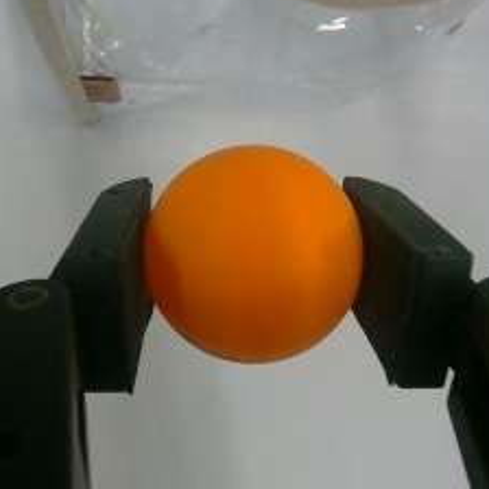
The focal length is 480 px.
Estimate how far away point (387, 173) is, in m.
0.29
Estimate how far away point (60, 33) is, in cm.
18.4
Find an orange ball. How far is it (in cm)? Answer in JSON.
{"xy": [254, 252], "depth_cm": 8.4}
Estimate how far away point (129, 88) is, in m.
0.29
